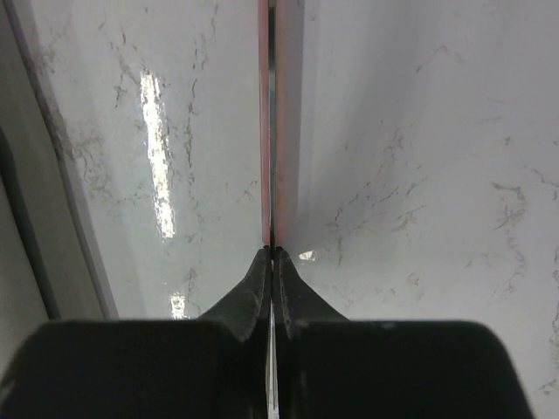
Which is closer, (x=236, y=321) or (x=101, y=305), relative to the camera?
(x=236, y=321)

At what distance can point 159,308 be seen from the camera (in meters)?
0.173

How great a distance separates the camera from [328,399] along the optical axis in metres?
0.030

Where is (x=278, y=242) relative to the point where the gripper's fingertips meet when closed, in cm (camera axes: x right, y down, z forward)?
(0.2, -0.7, -0.1)

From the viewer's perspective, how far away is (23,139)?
128mm

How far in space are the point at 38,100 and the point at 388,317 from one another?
0.174 metres

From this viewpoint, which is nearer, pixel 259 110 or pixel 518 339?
pixel 259 110

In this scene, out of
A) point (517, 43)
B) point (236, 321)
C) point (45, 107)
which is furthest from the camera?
point (45, 107)

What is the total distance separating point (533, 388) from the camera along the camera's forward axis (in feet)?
0.571

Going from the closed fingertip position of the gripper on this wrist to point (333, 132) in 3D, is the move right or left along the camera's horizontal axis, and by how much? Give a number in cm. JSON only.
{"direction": "right", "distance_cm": 2.2}

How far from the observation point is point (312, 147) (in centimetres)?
12.8

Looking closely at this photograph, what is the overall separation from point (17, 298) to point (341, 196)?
0.137 metres

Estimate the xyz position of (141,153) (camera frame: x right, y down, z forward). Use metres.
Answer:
(-0.054, -0.023, 0.136)

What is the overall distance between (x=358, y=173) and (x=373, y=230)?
0.027 metres

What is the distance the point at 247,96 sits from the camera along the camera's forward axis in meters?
0.122

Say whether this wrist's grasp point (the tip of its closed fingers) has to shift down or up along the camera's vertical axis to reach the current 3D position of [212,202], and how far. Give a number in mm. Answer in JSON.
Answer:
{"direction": "up", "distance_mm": 24}

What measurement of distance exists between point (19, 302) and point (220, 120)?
11.1 centimetres

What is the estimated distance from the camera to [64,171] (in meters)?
0.142

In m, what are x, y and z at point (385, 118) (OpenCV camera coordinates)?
(0.038, -0.033, 0.121)

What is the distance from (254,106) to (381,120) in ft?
0.150

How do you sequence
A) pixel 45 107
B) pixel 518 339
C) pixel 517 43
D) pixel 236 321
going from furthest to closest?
pixel 518 339 > pixel 45 107 > pixel 517 43 > pixel 236 321

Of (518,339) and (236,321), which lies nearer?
(236,321)

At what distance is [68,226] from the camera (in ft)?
0.485

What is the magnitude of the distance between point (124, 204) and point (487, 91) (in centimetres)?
14.6

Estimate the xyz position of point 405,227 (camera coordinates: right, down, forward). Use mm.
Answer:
(52, 7, 140)

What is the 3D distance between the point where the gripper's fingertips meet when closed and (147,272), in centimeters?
6.3

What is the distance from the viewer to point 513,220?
0.440 feet
